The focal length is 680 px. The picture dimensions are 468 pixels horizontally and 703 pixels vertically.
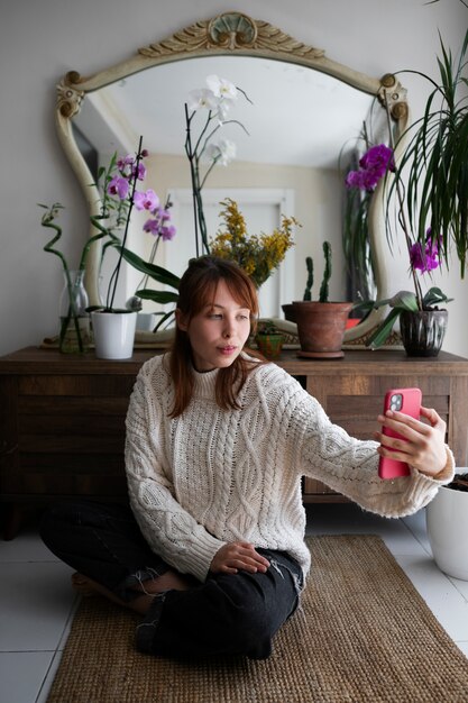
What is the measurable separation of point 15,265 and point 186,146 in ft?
2.57

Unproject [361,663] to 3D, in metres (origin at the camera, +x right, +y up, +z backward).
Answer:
(0.28, -0.69, -1.51)

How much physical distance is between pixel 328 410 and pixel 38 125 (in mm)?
1501

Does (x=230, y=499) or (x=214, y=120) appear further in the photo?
(x=214, y=120)

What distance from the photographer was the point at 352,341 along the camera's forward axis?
8.49ft

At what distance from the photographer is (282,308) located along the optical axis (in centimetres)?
244

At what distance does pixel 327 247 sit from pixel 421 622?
4.22ft

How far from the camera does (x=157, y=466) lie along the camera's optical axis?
1725 millimetres

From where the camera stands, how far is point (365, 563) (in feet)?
6.73

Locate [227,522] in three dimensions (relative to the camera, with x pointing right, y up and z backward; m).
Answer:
(-0.02, -0.41, -1.63)

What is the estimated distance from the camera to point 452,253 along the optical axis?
2617mm

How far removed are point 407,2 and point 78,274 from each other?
5.16ft

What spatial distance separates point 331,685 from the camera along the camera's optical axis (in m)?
1.43

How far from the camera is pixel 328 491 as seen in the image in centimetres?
224

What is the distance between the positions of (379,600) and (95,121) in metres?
1.89

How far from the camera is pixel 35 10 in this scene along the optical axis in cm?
250

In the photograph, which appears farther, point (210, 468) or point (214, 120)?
point (214, 120)

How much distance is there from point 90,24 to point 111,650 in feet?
6.98

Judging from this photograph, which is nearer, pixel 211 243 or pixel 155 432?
pixel 155 432

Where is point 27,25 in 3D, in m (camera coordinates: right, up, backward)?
(-0.76, 1.20, -2.51)

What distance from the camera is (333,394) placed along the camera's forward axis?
7.20 feet
